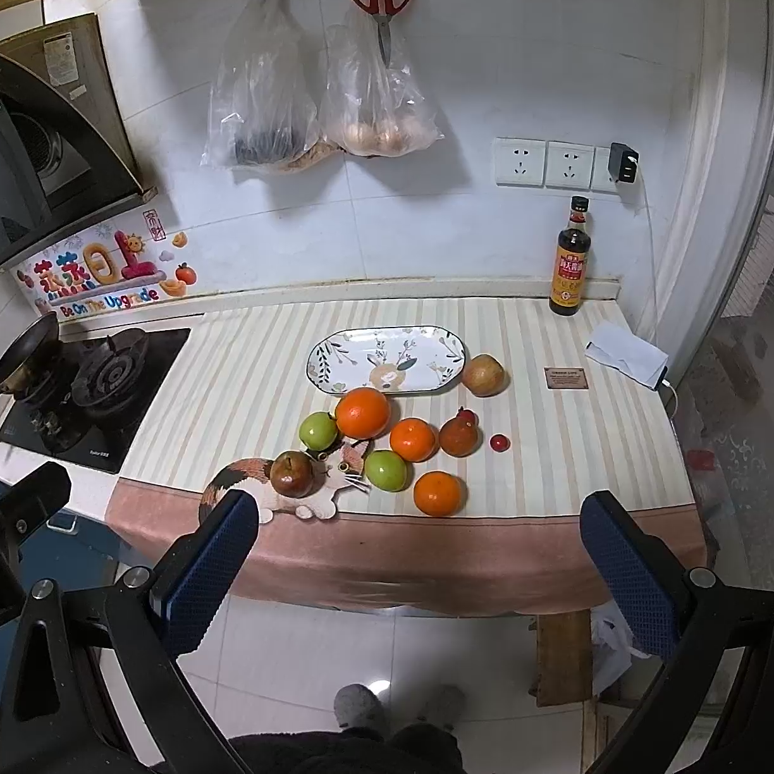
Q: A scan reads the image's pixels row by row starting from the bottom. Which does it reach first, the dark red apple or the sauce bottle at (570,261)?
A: The dark red apple
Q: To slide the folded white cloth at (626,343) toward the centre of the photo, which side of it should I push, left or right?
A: Right
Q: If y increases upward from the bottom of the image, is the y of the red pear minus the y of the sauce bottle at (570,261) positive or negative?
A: Negative
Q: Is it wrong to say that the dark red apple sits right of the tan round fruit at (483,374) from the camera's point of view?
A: Yes
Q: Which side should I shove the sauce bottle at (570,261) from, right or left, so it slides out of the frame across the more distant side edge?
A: Right
